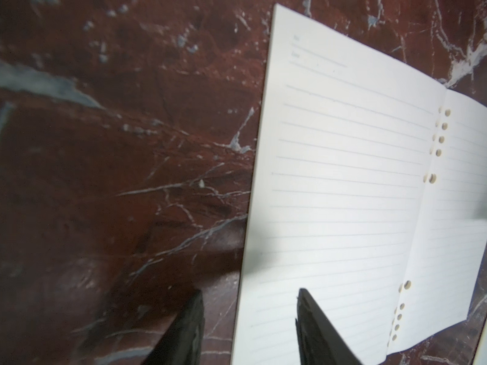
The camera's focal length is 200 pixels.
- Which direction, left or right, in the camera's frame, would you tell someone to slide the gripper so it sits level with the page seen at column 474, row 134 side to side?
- right
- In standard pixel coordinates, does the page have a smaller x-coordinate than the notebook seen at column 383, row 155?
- no
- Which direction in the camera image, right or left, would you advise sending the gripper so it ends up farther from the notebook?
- left
